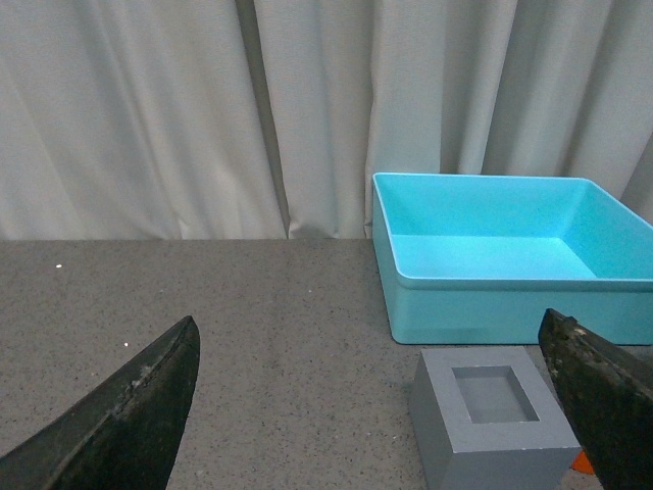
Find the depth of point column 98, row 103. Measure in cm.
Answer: I'd say 50.0 centimetres.
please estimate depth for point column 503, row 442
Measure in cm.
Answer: 27.6 centimetres.
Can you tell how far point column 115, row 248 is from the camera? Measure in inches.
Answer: 23.5 inches, roughly.
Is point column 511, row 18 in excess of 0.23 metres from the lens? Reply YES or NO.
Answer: YES
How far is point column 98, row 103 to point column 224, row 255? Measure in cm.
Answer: roughly 25.0 centimetres
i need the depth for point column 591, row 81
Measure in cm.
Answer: 56.2 centimetres, roughly.
